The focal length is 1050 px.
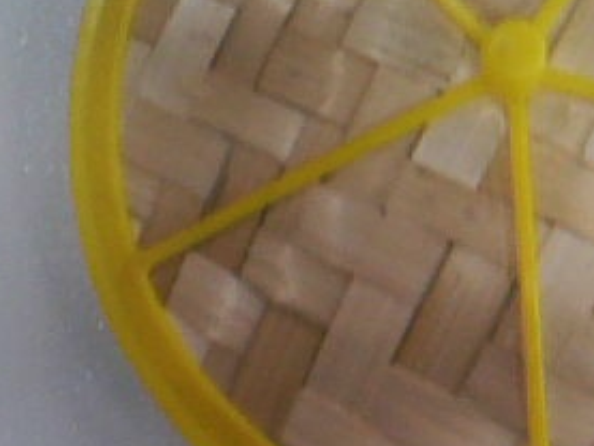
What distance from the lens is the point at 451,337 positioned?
9.18 inches

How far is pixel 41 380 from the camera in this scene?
0.278 m

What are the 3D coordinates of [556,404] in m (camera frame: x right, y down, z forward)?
(0.058, 0.040, 0.230)

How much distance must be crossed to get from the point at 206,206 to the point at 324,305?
38 millimetres

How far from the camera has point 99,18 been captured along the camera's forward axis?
27.4cm

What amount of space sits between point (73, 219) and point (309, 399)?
0.087 metres

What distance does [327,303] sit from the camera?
0.240 meters

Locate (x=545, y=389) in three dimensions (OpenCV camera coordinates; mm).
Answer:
(55, 37, 230)

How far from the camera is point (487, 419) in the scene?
23.2 centimetres

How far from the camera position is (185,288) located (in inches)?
9.96

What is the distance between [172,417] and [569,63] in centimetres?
12.3

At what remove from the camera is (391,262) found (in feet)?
0.777

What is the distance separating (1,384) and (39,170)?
0.058 meters

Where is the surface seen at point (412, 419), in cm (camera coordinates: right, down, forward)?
(2.6, 4.4, 23.6)

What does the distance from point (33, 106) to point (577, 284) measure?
154mm

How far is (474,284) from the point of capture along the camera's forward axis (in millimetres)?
232

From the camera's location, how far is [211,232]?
252mm

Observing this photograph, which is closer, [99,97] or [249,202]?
[249,202]

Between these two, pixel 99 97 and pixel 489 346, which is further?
pixel 99 97
